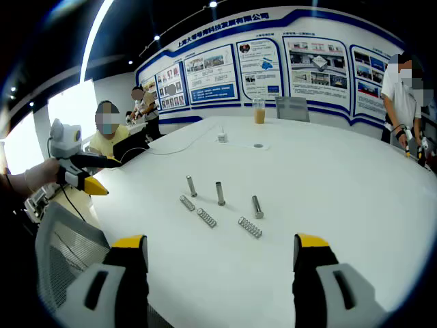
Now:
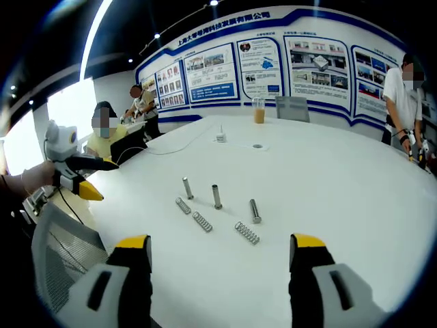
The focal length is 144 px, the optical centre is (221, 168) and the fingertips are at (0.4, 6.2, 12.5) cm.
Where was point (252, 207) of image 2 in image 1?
[255, 203]
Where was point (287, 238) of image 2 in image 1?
[290, 236]
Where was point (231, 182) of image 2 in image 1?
[233, 179]
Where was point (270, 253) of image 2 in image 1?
[272, 247]
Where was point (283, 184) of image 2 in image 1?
[283, 181]
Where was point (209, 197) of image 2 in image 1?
[213, 194]
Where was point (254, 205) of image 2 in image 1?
[257, 201]
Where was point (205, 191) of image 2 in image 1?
[208, 189]
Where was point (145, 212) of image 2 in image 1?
[146, 211]
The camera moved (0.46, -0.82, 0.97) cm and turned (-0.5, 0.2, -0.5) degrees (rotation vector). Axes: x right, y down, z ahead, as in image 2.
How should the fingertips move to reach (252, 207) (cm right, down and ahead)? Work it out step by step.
Match in image 1: (255, 203)
Lens distortion: small
With the camera's turn undone = (255, 203) rotated by (0.5, -0.2, 0.5) degrees = (254, 202)
Parallax in y = 202 - 207 = -5 px, too small to triangulate
Estimated depth ~ 27.9 cm
Right of the camera ~ 6.4 cm
Down from the camera ~ 7.8 cm
Offset = (right, down, depth) - fingertips = (6.4, 7.8, 27.9) - (0.4, 6.2, 12.5) = (6.0, 1.6, 15.4) cm
Would the fingertips close on that exact spot? no
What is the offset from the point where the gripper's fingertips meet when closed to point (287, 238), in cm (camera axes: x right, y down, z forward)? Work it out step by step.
Match in image 1: (290, 236)
Lens distortion: too large to triangulate
Estimated depth ~ 21.2 cm
Right of the camera ~ 11.6 cm
Down from the camera ~ 12.3 cm
Offset = (right, down, depth) - fingertips = (11.6, 12.3, 21.2) - (0.4, 6.2, 12.5) = (11.2, 6.1, 8.7) cm
Would the fingertips close on that exact spot? no
